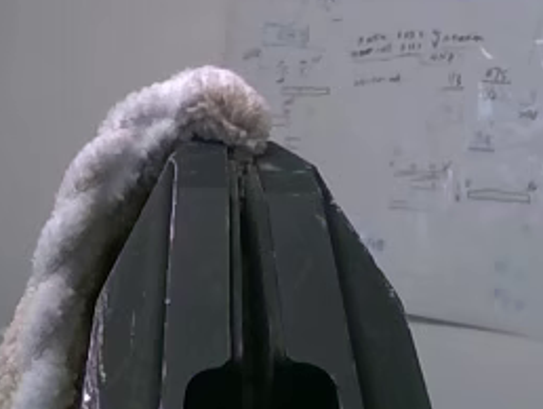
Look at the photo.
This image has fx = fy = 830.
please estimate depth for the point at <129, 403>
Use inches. 3.1 inches from the camera.
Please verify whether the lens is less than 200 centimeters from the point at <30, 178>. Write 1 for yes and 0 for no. 1
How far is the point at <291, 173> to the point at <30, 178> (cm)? Estimated: 156.0 centimeters.
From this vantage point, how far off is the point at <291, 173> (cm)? Roughly 11.3 centimeters from the viewpoint.
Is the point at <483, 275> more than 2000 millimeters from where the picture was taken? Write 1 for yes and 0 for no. 0
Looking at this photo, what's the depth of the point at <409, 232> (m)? It's about 1.221 meters away.
